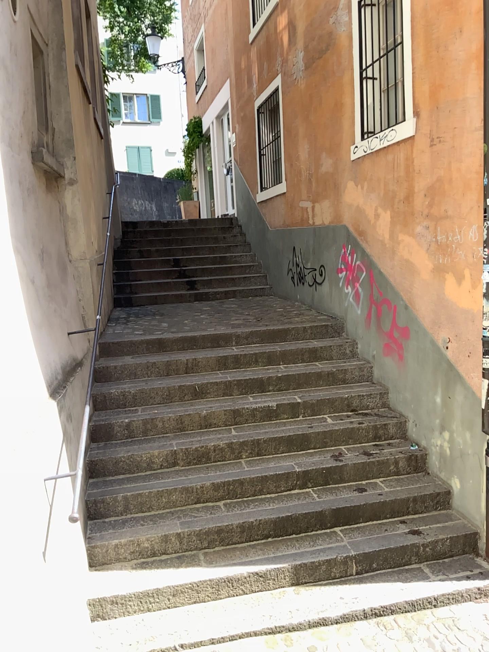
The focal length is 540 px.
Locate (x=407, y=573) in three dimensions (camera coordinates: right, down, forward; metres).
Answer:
(1.05, 1.61, 3.50)

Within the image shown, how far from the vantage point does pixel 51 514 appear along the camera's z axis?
8.89 ft

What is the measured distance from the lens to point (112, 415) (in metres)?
4.44

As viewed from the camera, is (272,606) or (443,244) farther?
(443,244)

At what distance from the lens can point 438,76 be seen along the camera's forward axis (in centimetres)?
376

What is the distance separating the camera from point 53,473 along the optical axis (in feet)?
9.32

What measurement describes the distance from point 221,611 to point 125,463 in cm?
135

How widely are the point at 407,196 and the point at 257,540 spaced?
9.19ft

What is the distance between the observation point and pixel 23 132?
3.60 meters

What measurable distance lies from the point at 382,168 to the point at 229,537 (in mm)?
3188

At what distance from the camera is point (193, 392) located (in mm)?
4719

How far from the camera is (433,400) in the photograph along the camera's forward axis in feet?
13.3

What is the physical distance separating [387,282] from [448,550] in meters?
2.13

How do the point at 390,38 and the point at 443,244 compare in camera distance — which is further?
the point at 390,38

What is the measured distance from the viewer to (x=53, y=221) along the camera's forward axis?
4.43 m

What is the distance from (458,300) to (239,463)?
1989mm

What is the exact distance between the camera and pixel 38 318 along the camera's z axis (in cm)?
335

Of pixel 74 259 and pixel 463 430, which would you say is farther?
pixel 74 259

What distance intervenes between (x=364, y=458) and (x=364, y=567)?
86cm

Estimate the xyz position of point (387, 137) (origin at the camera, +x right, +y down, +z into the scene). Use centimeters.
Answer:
(117, -155, 450)

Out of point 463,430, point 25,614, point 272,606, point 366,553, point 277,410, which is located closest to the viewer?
point 25,614

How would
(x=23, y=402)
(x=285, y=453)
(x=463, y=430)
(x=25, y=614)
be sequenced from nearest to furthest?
1. (x=25, y=614)
2. (x=23, y=402)
3. (x=463, y=430)
4. (x=285, y=453)

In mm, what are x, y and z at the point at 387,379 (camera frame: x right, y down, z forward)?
(1260, 493, 4824)
